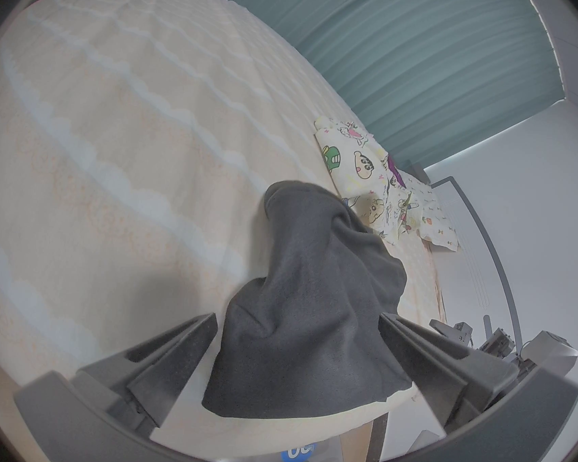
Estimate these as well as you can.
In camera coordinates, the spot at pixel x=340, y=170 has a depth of 254 mm.
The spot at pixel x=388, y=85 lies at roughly 1025 mm from the camera.
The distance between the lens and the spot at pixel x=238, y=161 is 143 mm.
